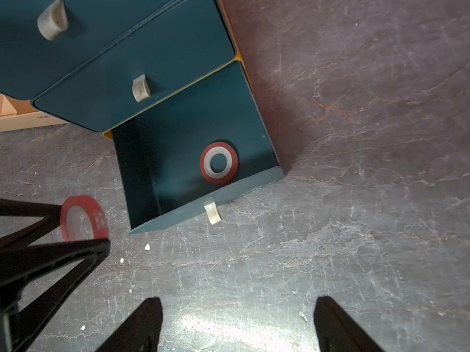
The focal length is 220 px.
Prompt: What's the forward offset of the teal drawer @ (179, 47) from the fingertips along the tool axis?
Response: Roughly 15.9 cm

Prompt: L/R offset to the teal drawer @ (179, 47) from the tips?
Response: Left: 5.0 cm

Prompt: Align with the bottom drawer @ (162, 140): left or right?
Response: Left

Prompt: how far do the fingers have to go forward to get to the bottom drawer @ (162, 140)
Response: Roughly 25.6 cm

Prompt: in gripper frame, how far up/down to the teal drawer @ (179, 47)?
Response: Up: 10.6 cm

